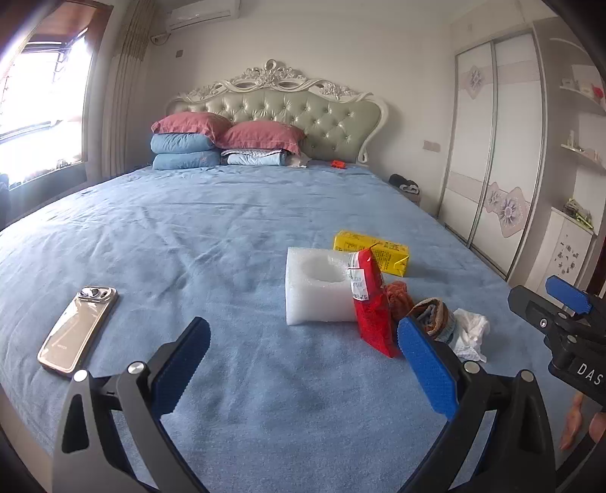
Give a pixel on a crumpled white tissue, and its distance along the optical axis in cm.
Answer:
[470,334], 18.5 cm

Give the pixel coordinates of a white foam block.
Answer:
(318, 290)

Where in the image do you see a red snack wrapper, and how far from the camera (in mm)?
(373, 305), 191 mm

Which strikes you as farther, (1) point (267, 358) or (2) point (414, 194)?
(2) point (414, 194)

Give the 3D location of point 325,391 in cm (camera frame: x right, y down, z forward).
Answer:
(1.7, 11.3, 16.9)

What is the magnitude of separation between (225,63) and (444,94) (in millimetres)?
2171

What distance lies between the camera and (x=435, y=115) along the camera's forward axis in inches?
68.16

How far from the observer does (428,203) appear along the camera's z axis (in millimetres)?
2151

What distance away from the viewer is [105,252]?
1.084 ft

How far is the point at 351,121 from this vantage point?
69.08 inches

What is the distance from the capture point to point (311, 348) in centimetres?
21.3

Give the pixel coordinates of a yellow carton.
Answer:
(377, 251)

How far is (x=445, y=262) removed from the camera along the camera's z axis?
16.19 inches

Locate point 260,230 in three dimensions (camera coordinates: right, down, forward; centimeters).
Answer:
(-9.2, -4.8, 47.6)

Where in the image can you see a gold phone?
(78, 330)

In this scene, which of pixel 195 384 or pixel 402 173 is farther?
pixel 402 173

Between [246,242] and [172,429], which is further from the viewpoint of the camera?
[246,242]

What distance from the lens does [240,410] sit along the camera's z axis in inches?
5.72

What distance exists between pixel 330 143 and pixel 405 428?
2.03 m

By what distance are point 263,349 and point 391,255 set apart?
0.762 ft

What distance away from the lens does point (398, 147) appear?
1930 millimetres

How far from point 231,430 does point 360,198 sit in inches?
32.05
